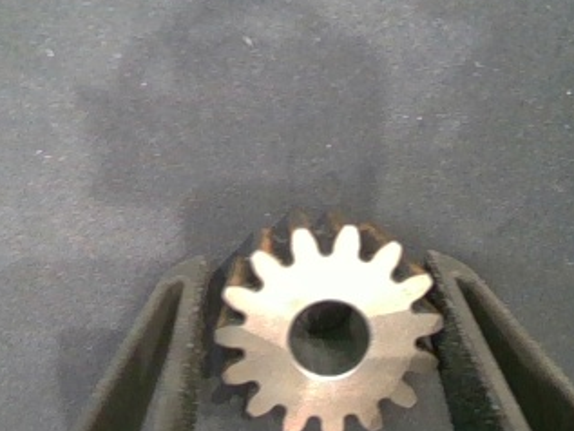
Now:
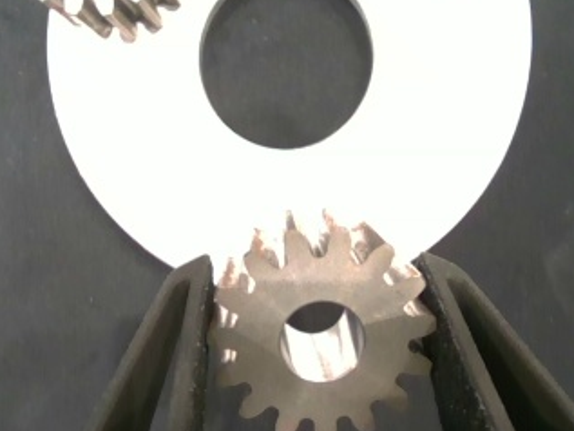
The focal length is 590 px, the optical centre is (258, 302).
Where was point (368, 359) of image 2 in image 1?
moved
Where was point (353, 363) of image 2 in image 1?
moved
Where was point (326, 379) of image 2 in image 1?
moved
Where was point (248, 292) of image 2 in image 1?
moved
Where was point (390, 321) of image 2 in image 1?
moved
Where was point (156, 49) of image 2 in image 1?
out of view
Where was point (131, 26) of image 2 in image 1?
out of view
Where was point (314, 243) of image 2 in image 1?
moved
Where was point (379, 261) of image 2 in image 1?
moved
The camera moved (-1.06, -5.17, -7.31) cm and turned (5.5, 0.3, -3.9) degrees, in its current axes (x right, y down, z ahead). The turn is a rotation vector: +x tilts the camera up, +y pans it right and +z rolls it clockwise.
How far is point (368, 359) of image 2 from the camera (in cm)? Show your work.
Match in image 1: it moved, so can't triangulate
Depth by eye ≈ 10.6 cm
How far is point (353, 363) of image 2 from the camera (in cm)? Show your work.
Match in image 1: it moved, so can't triangulate
Depth by eye ≈ 10.7 cm
